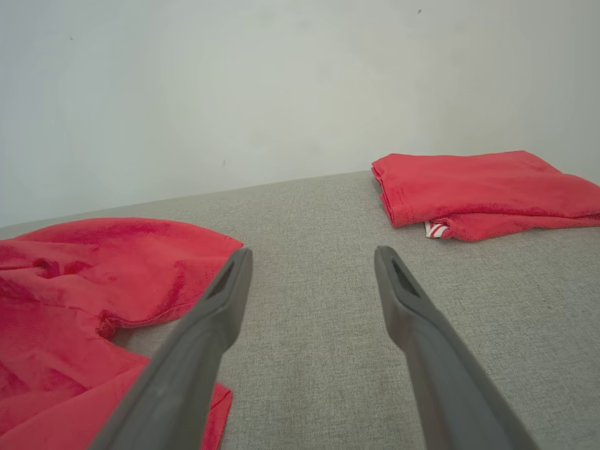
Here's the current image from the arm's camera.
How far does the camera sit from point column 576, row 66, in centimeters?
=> ~53.1 cm
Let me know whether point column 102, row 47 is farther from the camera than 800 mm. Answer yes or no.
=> no
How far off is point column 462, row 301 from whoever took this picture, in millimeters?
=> ~212 mm
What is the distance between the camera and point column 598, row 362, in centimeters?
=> ~15.9 cm
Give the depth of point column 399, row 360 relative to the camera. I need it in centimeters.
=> ~18.3 cm
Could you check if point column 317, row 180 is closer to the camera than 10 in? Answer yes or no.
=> no
